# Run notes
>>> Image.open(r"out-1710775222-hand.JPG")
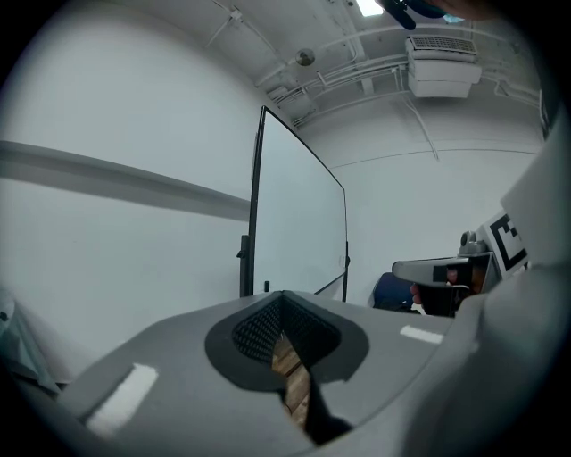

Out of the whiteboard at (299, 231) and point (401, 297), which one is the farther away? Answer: I'd go with point (401, 297).
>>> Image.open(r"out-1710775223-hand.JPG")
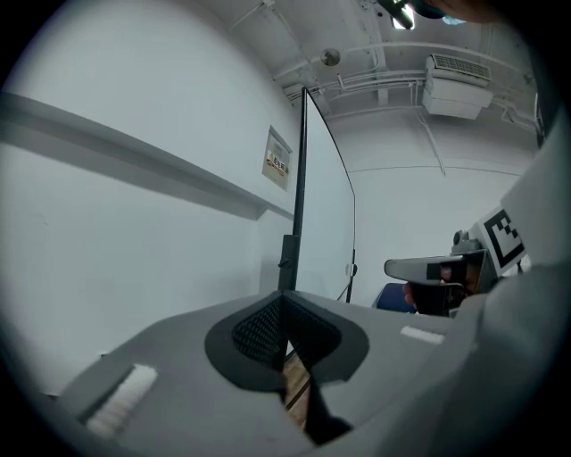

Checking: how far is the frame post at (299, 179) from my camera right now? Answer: 0.31 meters, roughly.
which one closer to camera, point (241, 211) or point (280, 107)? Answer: Point (241, 211) is nearer.
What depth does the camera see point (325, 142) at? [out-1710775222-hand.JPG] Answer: Roughly 1.85 meters from the viewpoint.
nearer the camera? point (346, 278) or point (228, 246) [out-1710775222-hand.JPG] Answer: Point (228, 246) is closer to the camera.
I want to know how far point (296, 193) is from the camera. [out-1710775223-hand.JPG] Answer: Close to 0.31 meters.
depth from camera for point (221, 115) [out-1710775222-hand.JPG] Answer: 0.89 meters from the camera.
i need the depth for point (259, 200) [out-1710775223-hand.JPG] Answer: 1.12 meters from the camera.
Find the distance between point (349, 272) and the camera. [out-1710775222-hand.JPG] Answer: About 1.51 meters from the camera.
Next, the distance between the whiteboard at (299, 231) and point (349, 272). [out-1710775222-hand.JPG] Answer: Straight line: 1.25 meters.
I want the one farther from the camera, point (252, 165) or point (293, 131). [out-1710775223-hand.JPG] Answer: I'd go with point (293, 131).
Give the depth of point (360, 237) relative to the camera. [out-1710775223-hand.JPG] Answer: Looks like 1.48 meters.
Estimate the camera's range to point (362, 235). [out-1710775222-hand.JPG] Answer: The camera is 1.49 meters from point (362, 235).
